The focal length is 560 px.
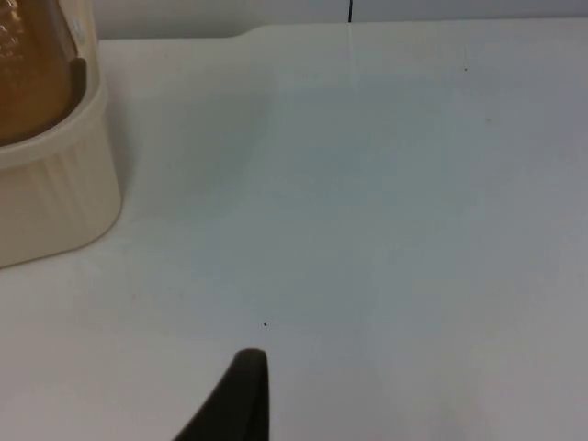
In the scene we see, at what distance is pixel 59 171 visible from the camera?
42.6cm

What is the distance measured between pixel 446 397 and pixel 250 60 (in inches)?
18.28

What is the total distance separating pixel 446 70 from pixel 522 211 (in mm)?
231

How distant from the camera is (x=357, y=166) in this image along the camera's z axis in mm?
560

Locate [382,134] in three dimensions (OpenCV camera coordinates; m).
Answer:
(0.095, -0.108, 0.591)

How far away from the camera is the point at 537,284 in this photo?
0.465 meters

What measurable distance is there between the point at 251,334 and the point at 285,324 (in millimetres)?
28

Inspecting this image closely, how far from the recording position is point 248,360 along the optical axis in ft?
0.355

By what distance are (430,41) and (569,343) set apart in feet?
1.413

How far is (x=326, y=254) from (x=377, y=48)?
33.8cm

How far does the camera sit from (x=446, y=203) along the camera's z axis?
20.68 inches

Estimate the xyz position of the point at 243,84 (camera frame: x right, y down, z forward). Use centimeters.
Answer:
(-5.8, -17.6, 65.3)

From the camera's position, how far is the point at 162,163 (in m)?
0.565

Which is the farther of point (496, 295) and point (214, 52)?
point (214, 52)

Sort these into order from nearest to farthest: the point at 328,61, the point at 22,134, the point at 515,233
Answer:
the point at 22,134 < the point at 515,233 < the point at 328,61

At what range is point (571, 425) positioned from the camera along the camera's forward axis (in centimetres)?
38.7

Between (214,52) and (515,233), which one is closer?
(515,233)

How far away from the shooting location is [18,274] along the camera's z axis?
477 millimetres

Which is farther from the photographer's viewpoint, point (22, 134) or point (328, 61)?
point (328, 61)

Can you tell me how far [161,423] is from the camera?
0.390m

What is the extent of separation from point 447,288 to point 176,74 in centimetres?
40.8

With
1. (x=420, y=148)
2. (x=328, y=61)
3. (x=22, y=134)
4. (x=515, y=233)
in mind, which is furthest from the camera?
(x=328, y=61)

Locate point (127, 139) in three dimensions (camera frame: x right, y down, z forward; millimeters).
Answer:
(-174, -102, 591)
